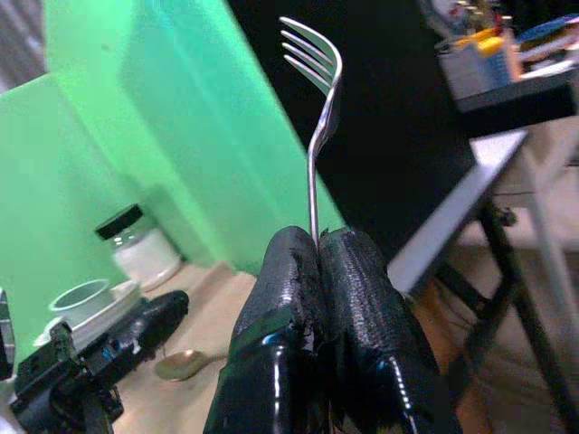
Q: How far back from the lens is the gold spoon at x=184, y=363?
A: Somewhere near 43 cm.
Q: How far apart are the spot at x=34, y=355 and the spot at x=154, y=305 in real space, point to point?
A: Roughly 8 cm.
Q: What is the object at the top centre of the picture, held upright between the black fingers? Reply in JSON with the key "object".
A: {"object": "fork"}
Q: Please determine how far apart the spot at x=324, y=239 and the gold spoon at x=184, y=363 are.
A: Around 41 cm.
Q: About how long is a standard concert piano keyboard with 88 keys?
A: A standard 88-key piano keyboard is about 1.2 metres long.
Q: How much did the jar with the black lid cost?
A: Can't tell from the photo
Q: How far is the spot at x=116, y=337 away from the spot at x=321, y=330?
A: Looks like 24 cm.
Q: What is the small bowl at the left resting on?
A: A stack of white dishes
